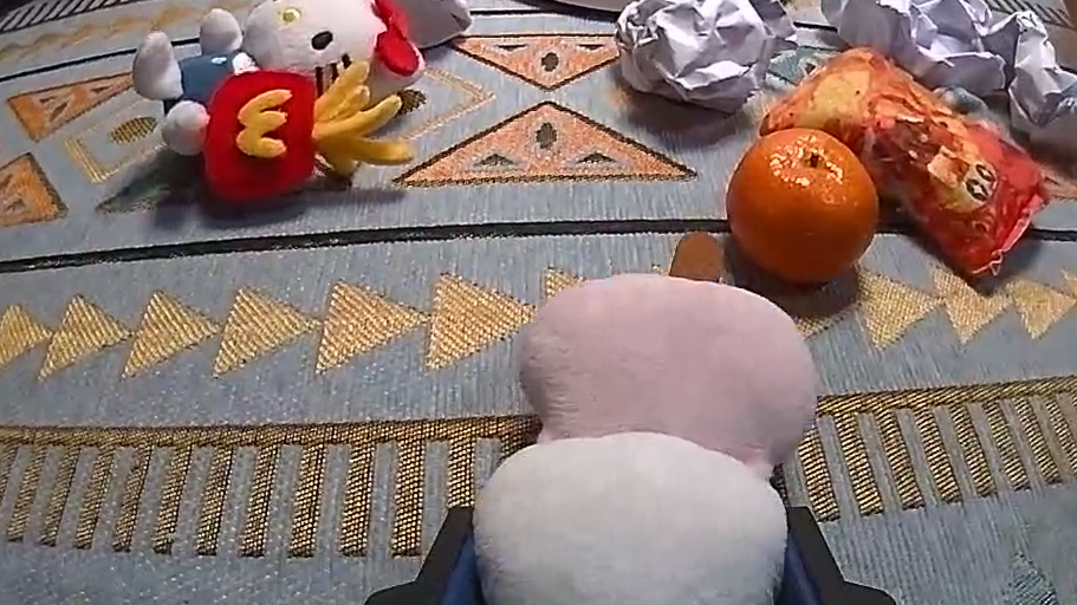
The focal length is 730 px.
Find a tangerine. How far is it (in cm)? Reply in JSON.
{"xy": [799, 202], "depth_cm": 16.4}
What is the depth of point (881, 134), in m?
0.19
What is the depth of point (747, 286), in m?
0.18
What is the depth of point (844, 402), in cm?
16.1
